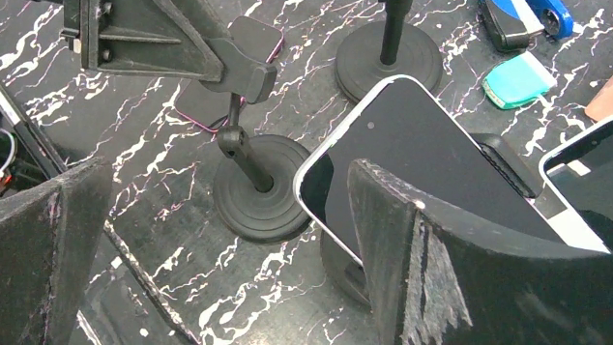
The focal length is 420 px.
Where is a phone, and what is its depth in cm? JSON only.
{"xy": [600, 168], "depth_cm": 29.2}
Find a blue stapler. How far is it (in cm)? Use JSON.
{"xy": [524, 11], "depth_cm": 42.5}
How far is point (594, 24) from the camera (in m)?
0.430
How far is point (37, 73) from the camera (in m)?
0.570
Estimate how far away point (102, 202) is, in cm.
14.1
